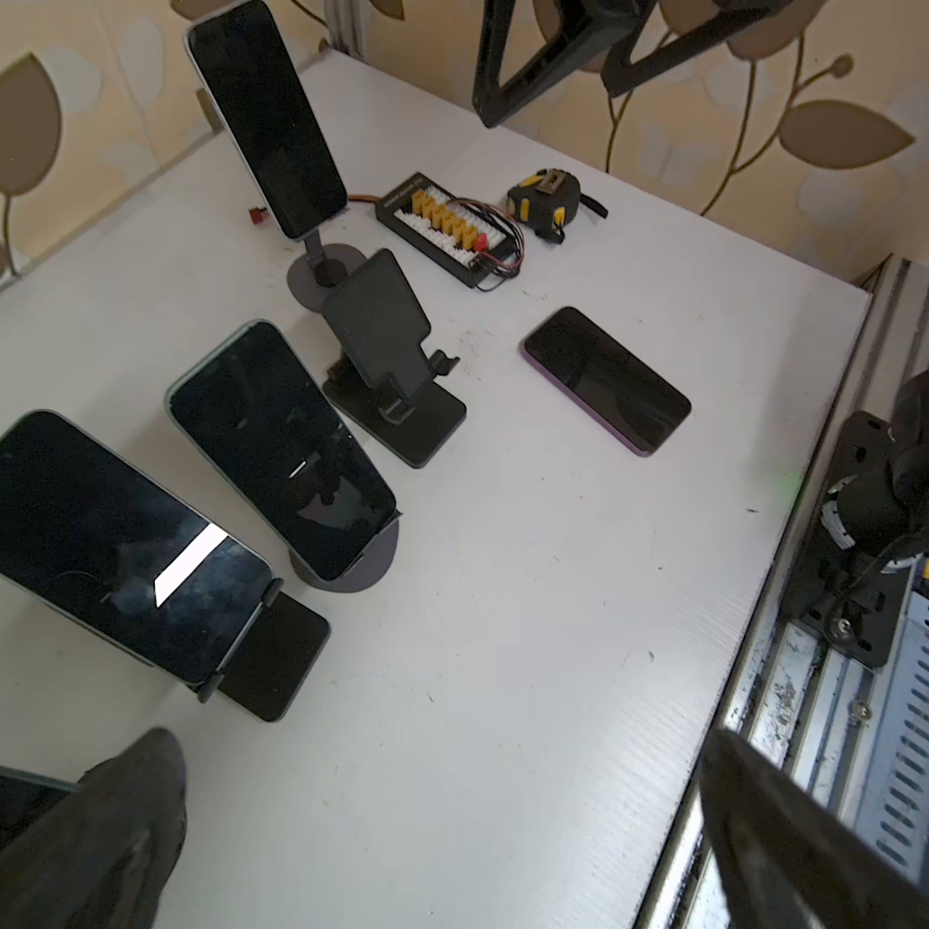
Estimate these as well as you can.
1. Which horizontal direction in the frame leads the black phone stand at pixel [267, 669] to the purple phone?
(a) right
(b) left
(a) right
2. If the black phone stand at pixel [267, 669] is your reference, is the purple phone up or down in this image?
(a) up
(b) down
(a) up
